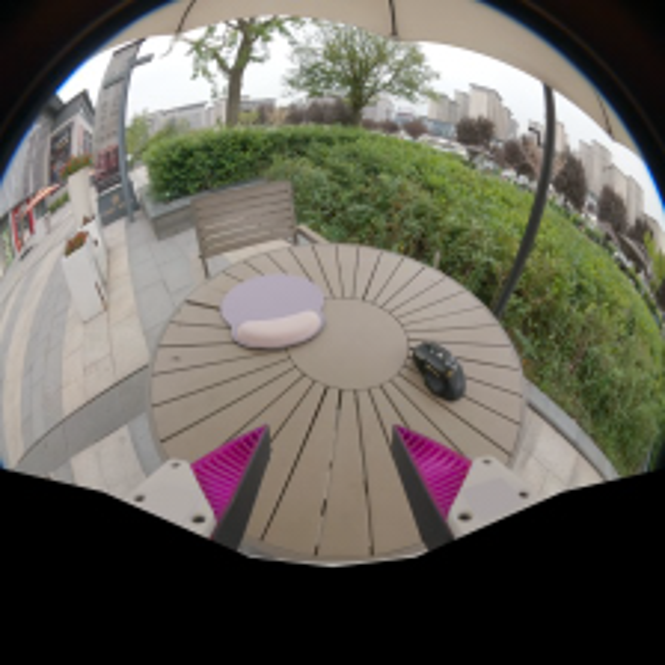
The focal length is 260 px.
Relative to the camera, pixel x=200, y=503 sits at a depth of 7.1 cm.
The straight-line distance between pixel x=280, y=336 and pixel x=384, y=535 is 34.4 cm.
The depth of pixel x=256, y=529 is 23.5 cm.
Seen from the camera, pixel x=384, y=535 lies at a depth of 24.7 cm.
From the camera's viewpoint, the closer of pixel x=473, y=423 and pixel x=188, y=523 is pixel x=188, y=523.
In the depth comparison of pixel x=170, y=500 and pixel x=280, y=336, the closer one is pixel x=170, y=500.
